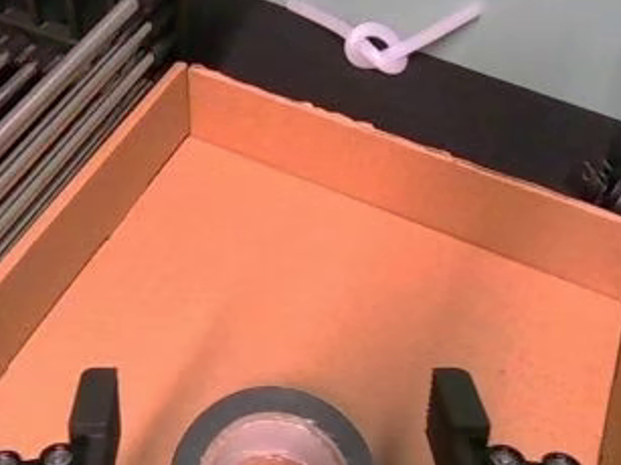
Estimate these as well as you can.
<question>The spot at pixel (599, 152) or the spot at pixel (425, 296): which one is nearer the camera?</question>
<answer>spot at pixel (425, 296)</answer>
<question>In this image, is the spot at pixel (172, 47) over 700 mm away from the camera?</question>
<answer>No</answer>
<question>I'd like the distance from the camera to the spot at pixel (399, 19). (Unit: millimeters)</question>
<answer>384</answer>
<question>What's the distance from my viewpoint to the spot at pixel (528, 435) (millimeters)?</question>
<answer>272</answer>
<question>How far does the spot at pixel (371, 187) lie from the point of view of this shot (millimeters)?</question>
<answer>320</answer>
<question>Report the depth value at the spot at pixel (322, 33). (Unit: millimeters)</question>
<answer>397</answer>
